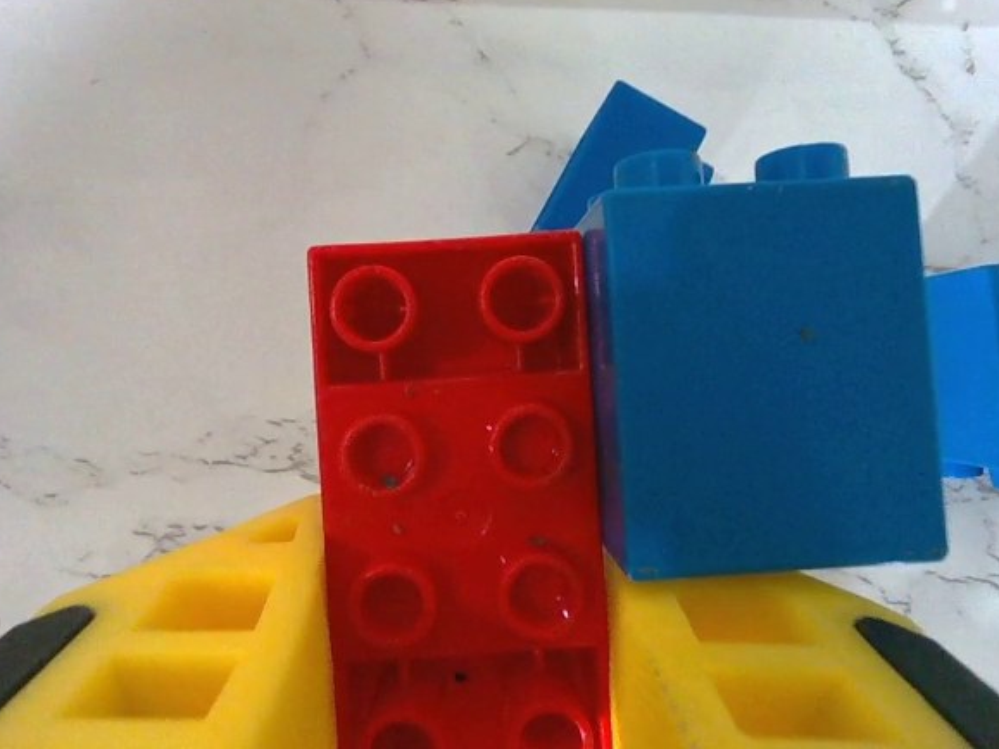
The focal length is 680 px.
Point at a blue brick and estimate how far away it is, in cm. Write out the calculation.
Pixel: (754, 377)
Edges: (748, 183), (778, 569)
Apparent span = sqrt((778 - 748)**2 + (569 - 183)**2) = 387 px
Physical span ~ 3.7 cm
Distance from the camera = focal length * physical span / apparent span = 680 * 3.7 / 387 = 6.5 cm
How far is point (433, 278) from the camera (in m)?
0.076
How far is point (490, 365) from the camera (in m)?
0.076
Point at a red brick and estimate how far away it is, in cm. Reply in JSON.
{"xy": [461, 492], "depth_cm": 7.4}
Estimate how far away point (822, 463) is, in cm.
6.5
